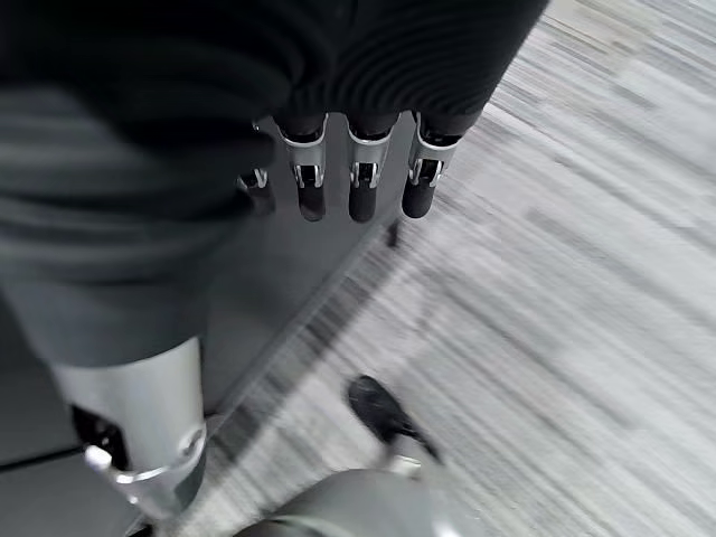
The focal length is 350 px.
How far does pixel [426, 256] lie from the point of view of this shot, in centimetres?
roughly 64.8 centimetres

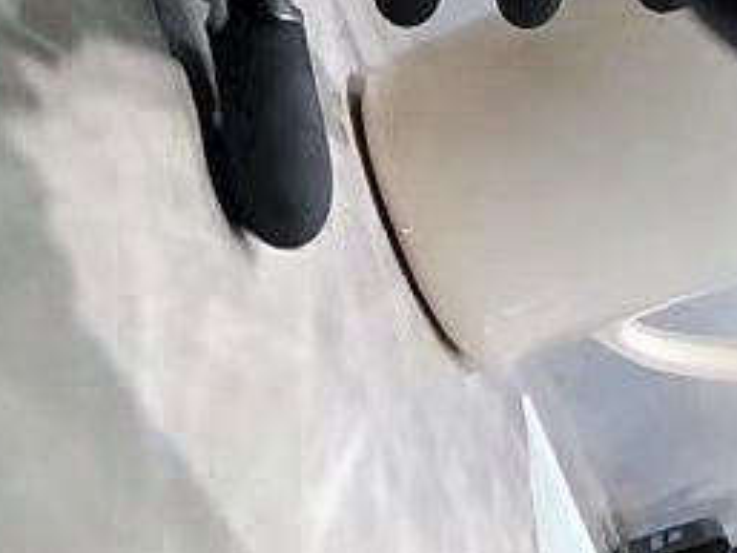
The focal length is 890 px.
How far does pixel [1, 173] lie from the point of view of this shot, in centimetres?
roughly 8.4 centimetres

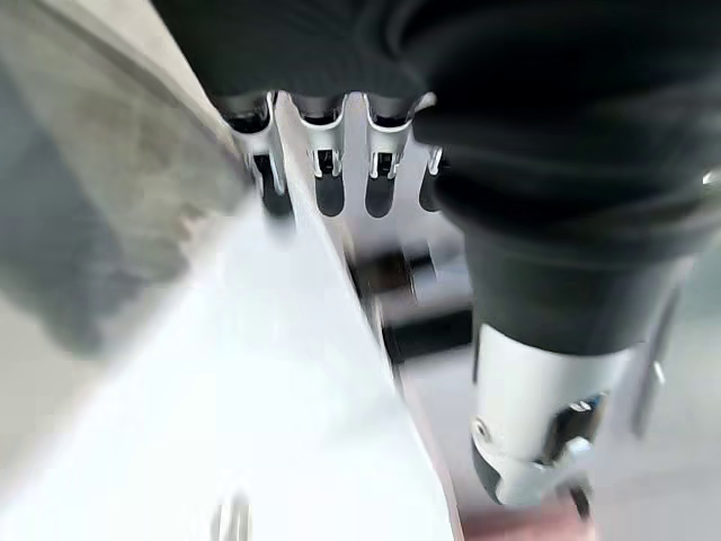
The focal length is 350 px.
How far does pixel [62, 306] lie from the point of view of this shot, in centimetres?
roughly 12.8 centimetres

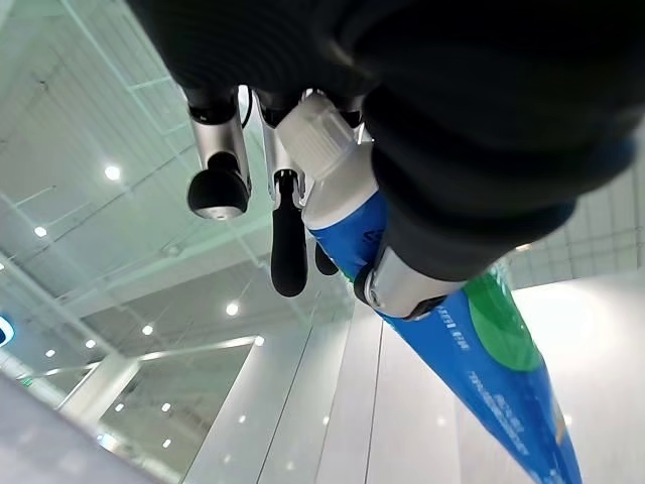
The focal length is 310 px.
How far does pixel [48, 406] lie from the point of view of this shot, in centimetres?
roughly 28.5 centimetres

